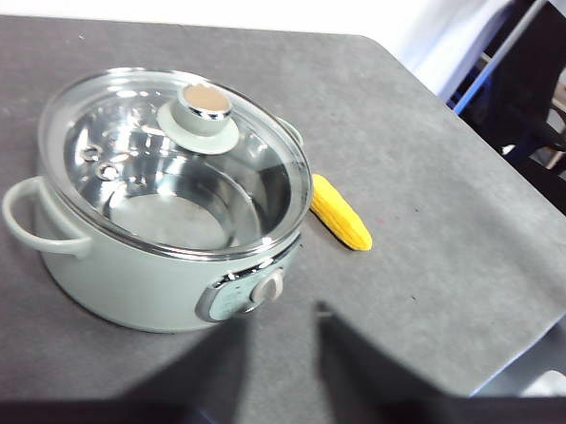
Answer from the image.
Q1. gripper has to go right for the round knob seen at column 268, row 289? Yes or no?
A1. no

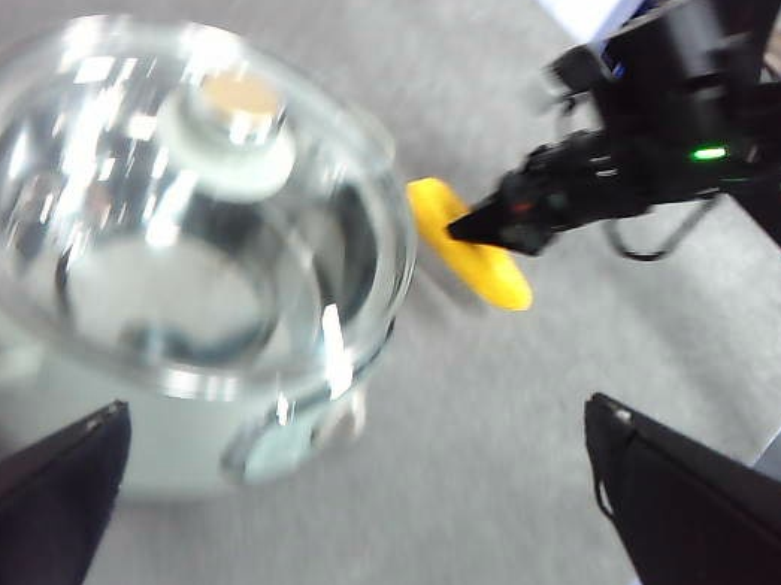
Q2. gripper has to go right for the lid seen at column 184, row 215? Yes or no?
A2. no

